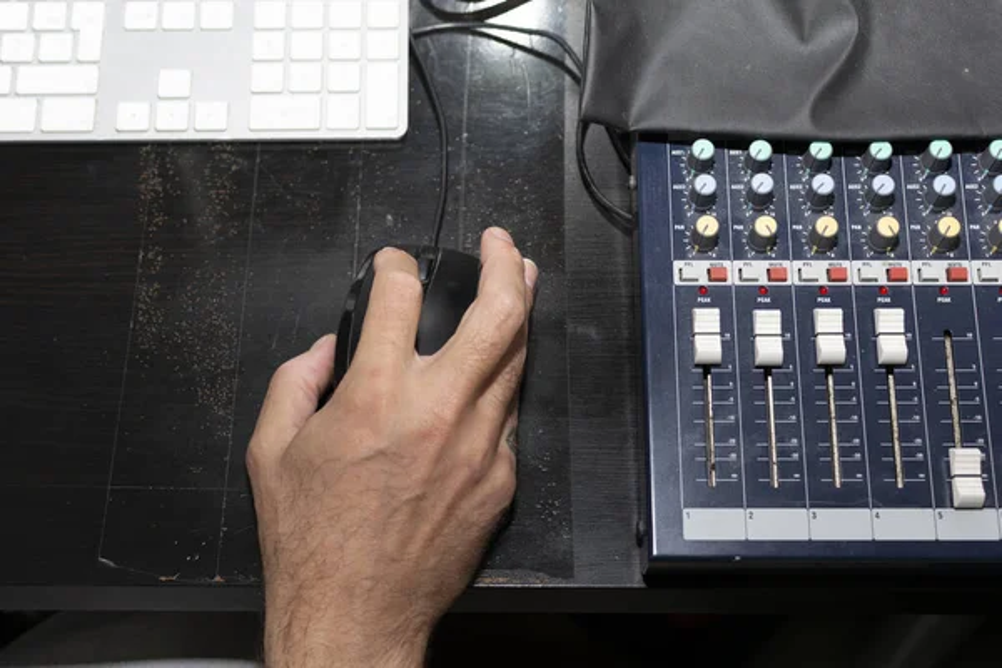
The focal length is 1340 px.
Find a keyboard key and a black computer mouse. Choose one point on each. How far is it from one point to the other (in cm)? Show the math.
Keyboard key: pixel (57, 80), depth ≈ 68.4 cm
Black computer mouse: pixel (435, 309), depth ≈ 60.1 cm
Difference in the image plane ≈ 22.9 cm
Depth difference = 68.4 - 60.1 = 8.3 cm
Distance = √(difference in the image plane² + depth difference²) = √(22.9² + 8.3²) = 24.4 cm
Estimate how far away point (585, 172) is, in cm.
68.2
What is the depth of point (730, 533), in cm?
58.8
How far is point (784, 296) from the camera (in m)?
0.61
